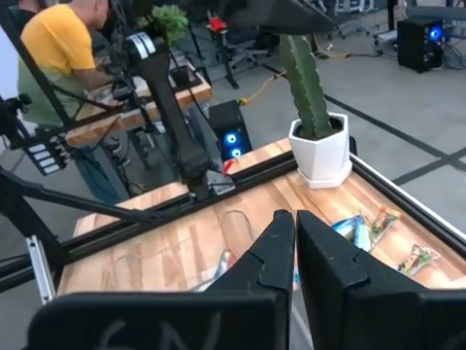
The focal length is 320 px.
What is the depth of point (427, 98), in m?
2.823
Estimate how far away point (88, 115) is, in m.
1.703
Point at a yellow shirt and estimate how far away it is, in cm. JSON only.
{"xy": [58, 49], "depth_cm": 165.4}
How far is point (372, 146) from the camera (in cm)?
240.7
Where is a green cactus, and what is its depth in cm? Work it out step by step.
Position in the image: (316, 126)
Opposite edges: (290, 89), (319, 81)
Apparent span = √((319 − 290)² + (89 − 81)²) = 30 px
True span ≈ 6.2 cm
Depth = focal length × true span / apparent span = 320 × 6.2 / 30 = 66.1 cm
